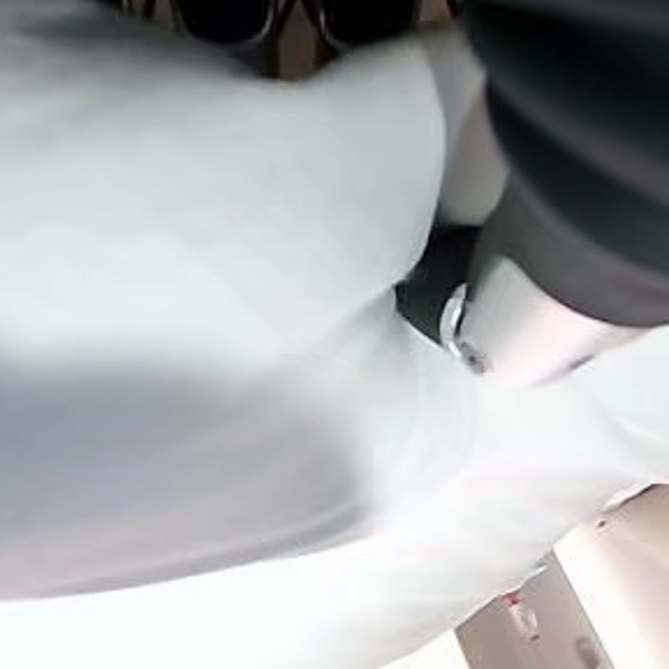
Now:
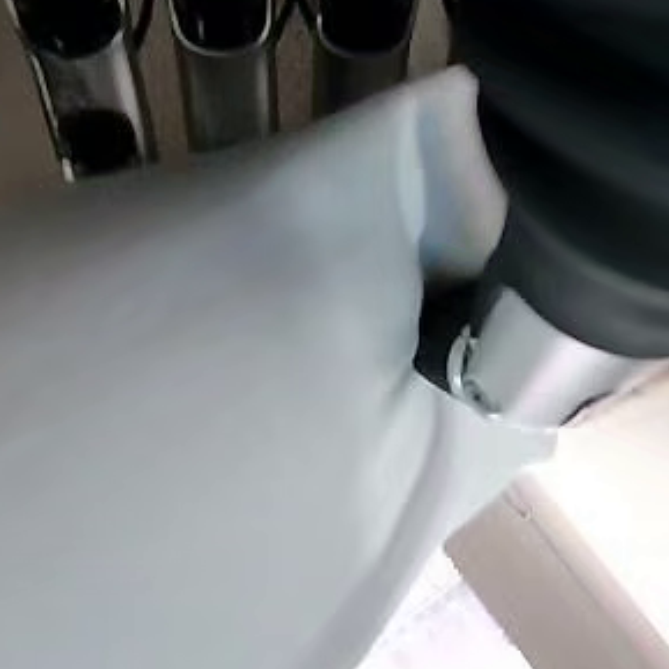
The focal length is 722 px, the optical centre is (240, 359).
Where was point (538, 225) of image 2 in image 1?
on the gripper
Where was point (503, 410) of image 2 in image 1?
moved
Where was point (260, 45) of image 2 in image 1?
on the gripper
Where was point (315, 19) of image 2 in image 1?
on the gripper
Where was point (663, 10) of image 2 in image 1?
on the gripper
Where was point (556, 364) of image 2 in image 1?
on the gripper
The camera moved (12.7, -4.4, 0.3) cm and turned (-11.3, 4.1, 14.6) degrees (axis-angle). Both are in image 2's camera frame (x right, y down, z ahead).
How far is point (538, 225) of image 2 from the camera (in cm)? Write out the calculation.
In image 1: it moves with the camera, so can't triangulate
Depth by eye ≈ 8.8 cm
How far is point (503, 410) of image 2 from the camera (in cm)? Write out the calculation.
In image 1: it moved, so can't triangulate
Depth by eye ≈ 13.2 cm
